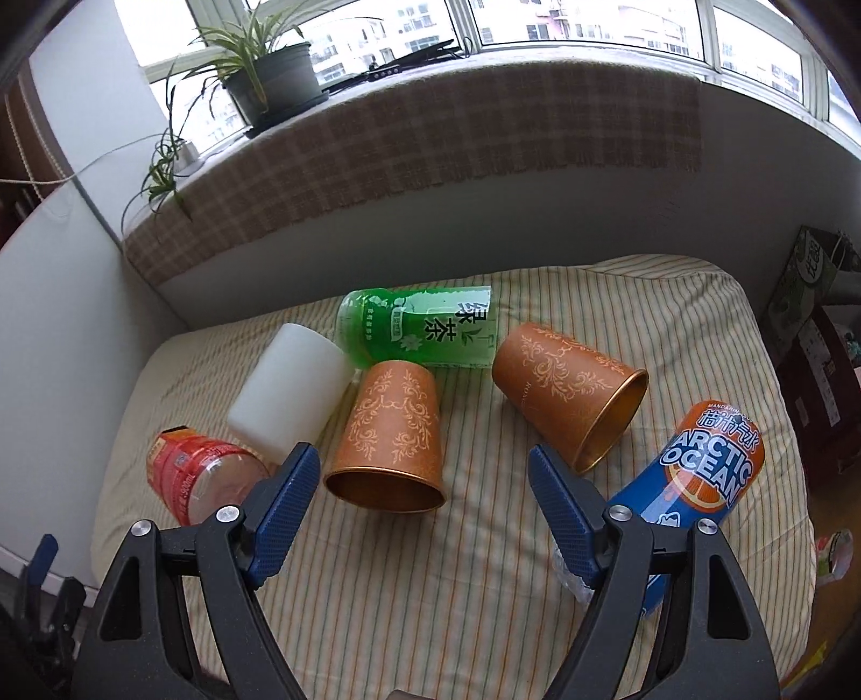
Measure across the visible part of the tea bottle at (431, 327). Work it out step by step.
True span ≈ 11.6 cm
Edge pixels: (336, 328), (496, 327)
Span in the image = √((496 − 336)² + (328 − 327)²) = 160 px
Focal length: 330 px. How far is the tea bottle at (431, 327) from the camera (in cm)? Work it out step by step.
Depth = focal length × true span / span in the image = 330 × 11.6 / 160 = 23.9 cm
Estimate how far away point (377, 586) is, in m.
0.177
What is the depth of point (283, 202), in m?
0.366
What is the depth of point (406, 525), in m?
0.198
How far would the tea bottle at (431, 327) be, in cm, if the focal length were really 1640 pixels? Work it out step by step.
Depth = focal length × true span / span in the image = 1640 × 11.6 / 160 = 118.9 cm
